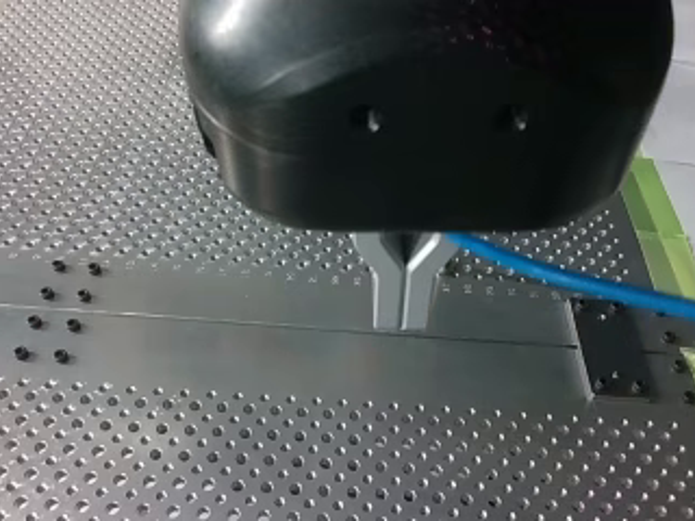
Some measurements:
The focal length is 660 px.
i need the depth for point column 263, row 242
(Unit: cm) Tell me briefly.
Answer:
Relative to the camera, point column 263, row 242 sits at a depth of 61.1 cm.
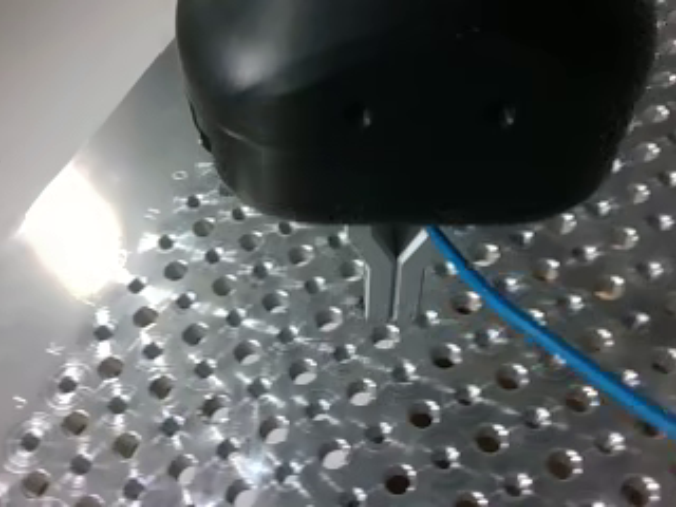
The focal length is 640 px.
i need the depth for point column 362, row 305
(Unit: cm) Tell me briefly.
Answer:
Relative to the camera, point column 362, row 305 sits at a depth of 21.3 cm.
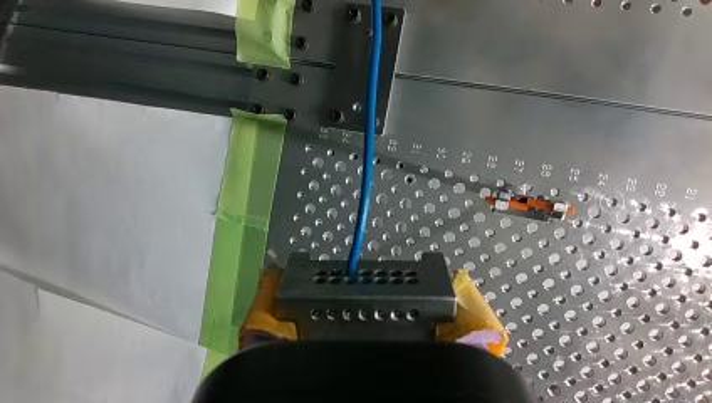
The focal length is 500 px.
i need the depth for point column 684, row 373
(Unit: cm) Tell me briefly.
Answer:
Relative to the camera, point column 684, row 373 sits at a depth of 37.2 cm.
